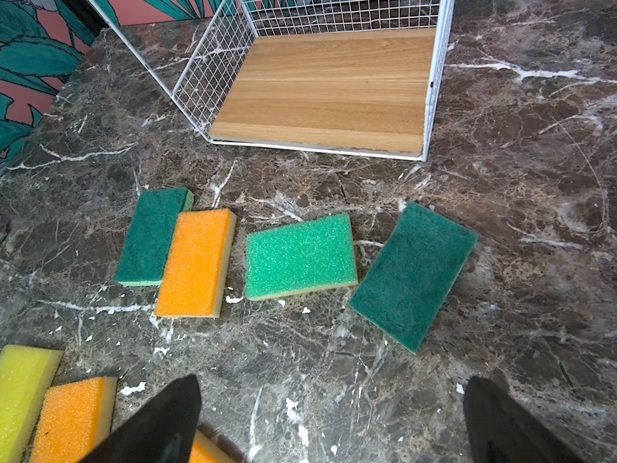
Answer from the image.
> To switch this shot from landscape to portrait, suppose you rotate it a quarter turn to the right, clockwise. Would the angled green sponge at (404, 289) then sit above or below the orange sponge at (191, 292)?
below
> On a round trip from its current spot to the orange sponge at (191, 292) and back, does the gripper's return leg head left in the camera view?
no
